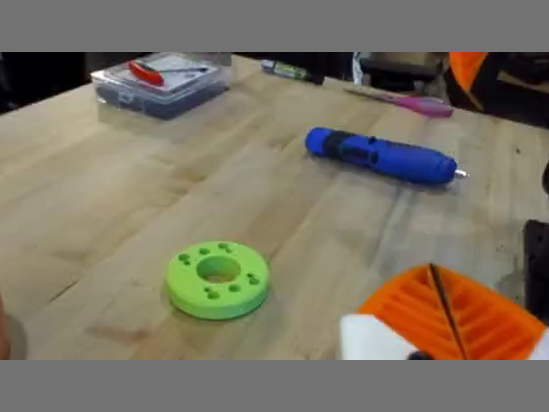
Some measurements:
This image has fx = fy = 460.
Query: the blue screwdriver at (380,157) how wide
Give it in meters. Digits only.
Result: 0.046
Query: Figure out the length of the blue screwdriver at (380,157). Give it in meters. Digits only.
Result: 0.227
